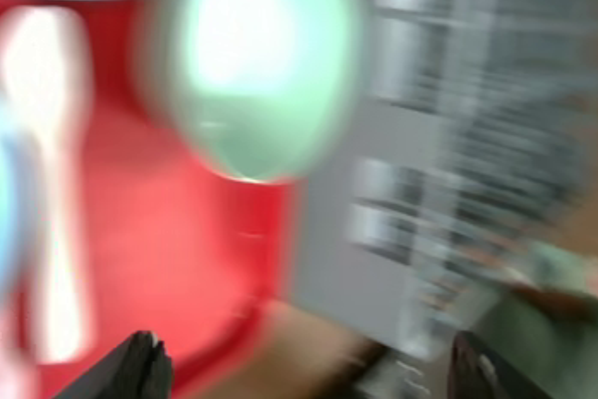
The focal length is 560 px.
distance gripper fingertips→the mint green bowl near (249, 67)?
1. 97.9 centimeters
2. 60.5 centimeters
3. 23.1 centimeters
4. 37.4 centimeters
3
